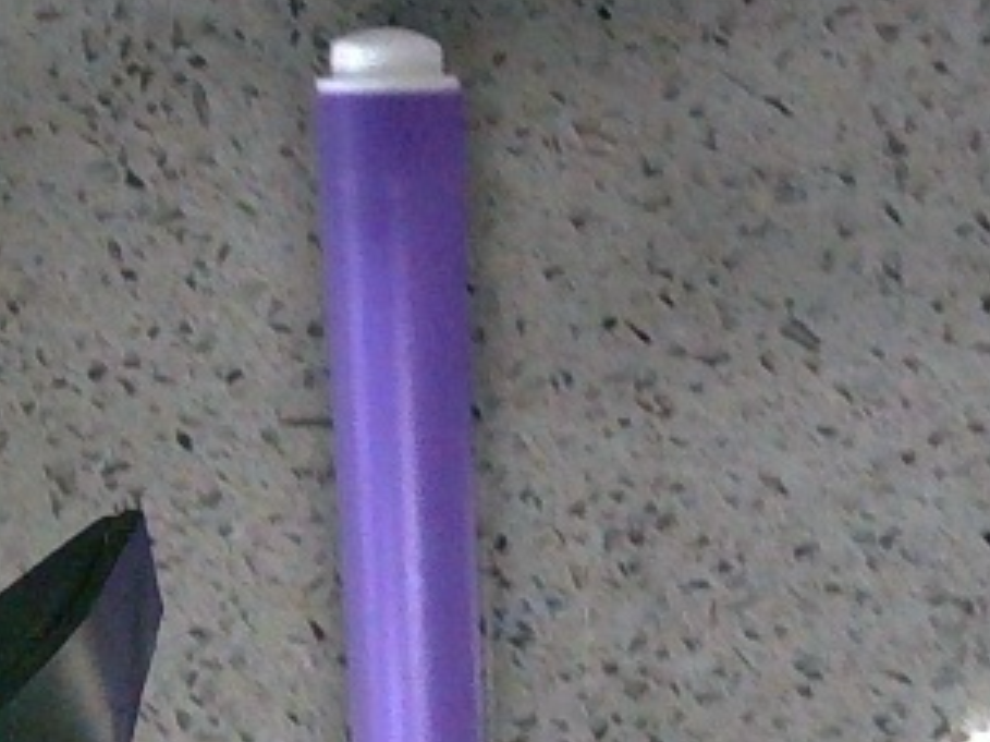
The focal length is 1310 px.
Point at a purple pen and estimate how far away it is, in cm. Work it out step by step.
Location: (390, 109)
Edges: (342, 547), (473, 542)
Apparent span = √((473 − 342)² + (547 − 542)²) = 131 px
True span ≈ 1.4 cm
Depth = focal length × true span ÷ apparent span = 1310 × 1.4 ÷ 131 = 14.0 cm
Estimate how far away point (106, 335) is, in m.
0.151
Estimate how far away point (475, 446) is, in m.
0.150
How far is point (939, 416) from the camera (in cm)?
14.5
